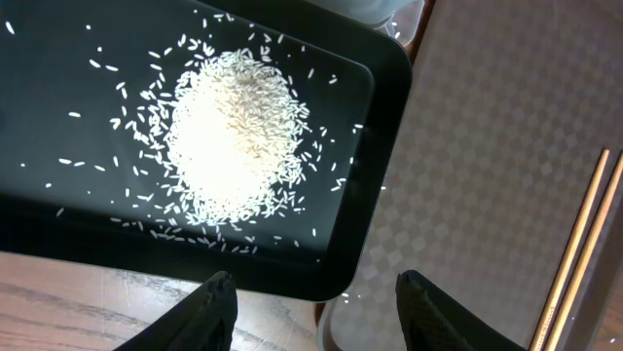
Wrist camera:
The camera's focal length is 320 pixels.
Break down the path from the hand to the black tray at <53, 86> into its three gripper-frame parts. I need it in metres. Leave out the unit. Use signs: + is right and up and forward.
(-0.166, 0.036, 0.133)

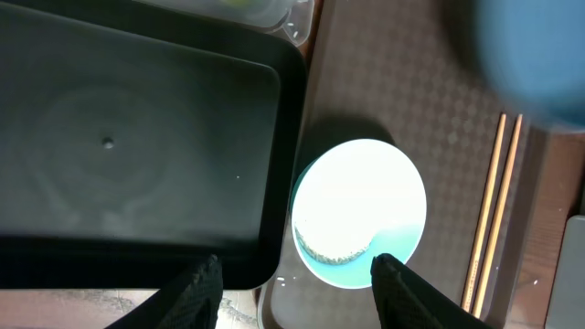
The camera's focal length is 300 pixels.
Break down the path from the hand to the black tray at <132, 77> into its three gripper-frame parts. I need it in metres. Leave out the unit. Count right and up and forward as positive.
(-0.121, 0.034, 0.156)

